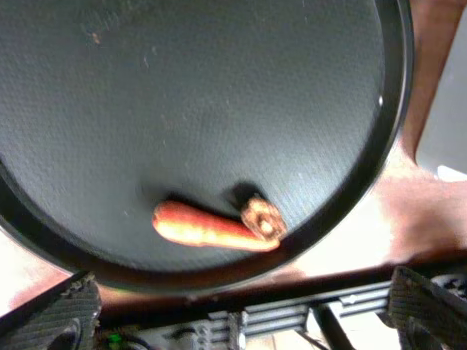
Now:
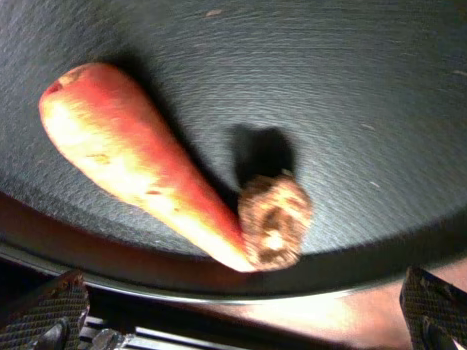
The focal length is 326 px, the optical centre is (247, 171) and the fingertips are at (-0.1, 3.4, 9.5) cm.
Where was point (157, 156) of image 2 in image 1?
[197, 220]
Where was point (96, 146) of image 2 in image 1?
[177, 229]
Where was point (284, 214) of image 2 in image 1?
[262, 212]
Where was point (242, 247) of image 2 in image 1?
[256, 237]
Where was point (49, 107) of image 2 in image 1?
[158, 226]
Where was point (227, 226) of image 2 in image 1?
[243, 231]
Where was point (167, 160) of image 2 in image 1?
[201, 219]
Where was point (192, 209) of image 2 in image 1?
[223, 232]
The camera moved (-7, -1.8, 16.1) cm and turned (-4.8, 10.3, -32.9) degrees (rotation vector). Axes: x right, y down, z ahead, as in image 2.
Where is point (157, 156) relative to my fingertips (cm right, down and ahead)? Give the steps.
Match in image 1: (197, 220)
Lens distortion: small
With the camera's turn undone = (197, 220) rotated by (4.8, -10.3, 32.9) degrees = (126, 142)
Shift in x = 126 - 157 = -31 px
Pixels from centre = 126 - 247 = -121 px
Depth = (focal length * move right - pixels from centre * move ahead) / shift = (326 * (-7) - (-121) * 16.1) / (-31) = (-2282 - (-1948.1)) / (-31) = -333.9 / (-31) = 10.8 cm
Right of the camera = (x - centre x) * depth / focal length = (157 - 247) * 10.8 / 326 = -3.0 cm
Down from the camera = (y - centre y) * depth / focal length = (156 - 171) * 10.8 / 326 = -0.5 cm
Offset = (right, down, depth) - fingertips = (-3.0, -0.5, 10.8) - (-0.1, 3.4, 9.5) = (-2.9, -3.9, 1.3) cm
If I closed now, would that point be between the fingertips? no
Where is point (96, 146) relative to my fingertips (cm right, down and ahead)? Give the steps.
Match in image 1: (177, 229)
Lens distortion: small
With the camera's turn undone = (177, 229) rotated by (4.8, -10.3, 32.9) degrees = (102, 139)
Shift in y = 139 - 146 = -7 px, too small to triangulate
Estimated depth ≈ 9.8 cm
Right of the camera = (x - centre x) * depth / focal length = (96 - 247) * 9.8 / 326 = -4.5 cm
Down from the camera = (y - centre y) * depth / focal length = (146 - 171) * 9.8 / 326 = -0.8 cm
Offset = (right, down, depth) - fingertips = (-4.5, -0.8, 9.8) - (-0.1, 3.4, 9.5) = (-4.4, -4.2, 0.3) cm
If I closed now, would that point be between the fingertips? no
